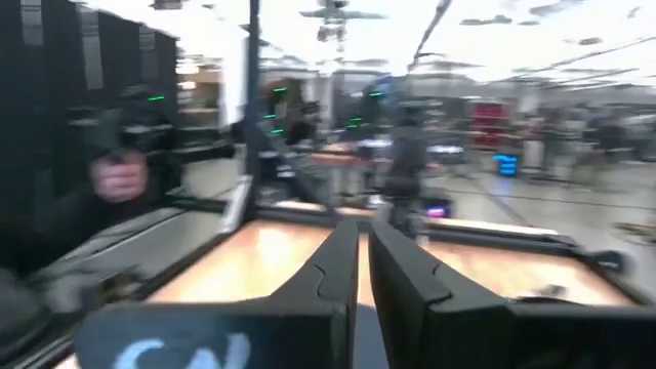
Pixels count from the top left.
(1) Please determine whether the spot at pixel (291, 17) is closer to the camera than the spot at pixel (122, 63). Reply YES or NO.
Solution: NO
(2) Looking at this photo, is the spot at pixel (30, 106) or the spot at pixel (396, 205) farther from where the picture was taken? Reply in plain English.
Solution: As for the spot at pixel (30, 106) and the spot at pixel (396, 205), the farther away is the spot at pixel (30, 106).
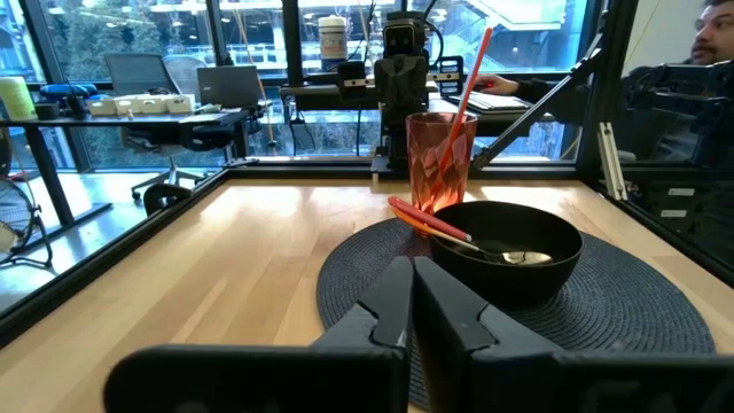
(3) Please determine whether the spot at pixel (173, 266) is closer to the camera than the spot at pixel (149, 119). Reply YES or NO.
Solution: YES
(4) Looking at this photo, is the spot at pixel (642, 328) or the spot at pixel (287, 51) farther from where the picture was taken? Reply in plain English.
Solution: As for the spot at pixel (642, 328) and the spot at pixel (287, 51), the farther away is the spot at pixel (287, 51).
